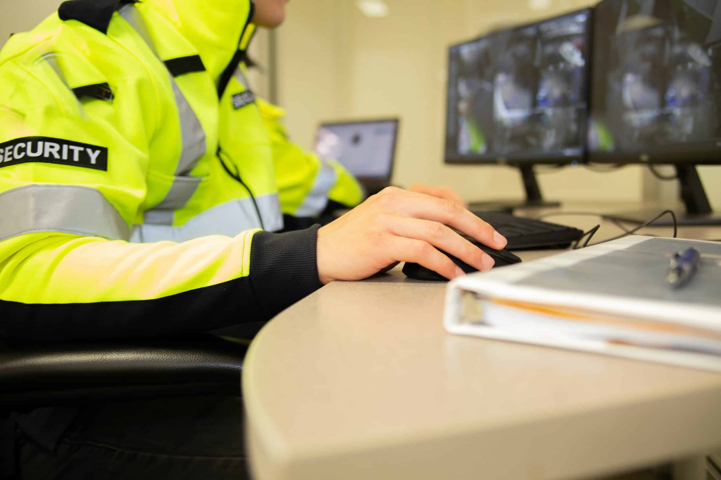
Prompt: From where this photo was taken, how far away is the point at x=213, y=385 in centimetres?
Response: 69.6 cm

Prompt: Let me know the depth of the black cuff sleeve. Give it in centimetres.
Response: 73.1 cm

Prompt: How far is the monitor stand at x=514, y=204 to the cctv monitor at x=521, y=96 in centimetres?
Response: 24.3 cm

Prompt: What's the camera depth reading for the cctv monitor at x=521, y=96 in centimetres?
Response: 159.0 cm

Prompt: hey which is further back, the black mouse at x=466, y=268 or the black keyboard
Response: the black keyboard

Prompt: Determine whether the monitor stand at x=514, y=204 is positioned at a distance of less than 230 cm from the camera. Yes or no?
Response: yes

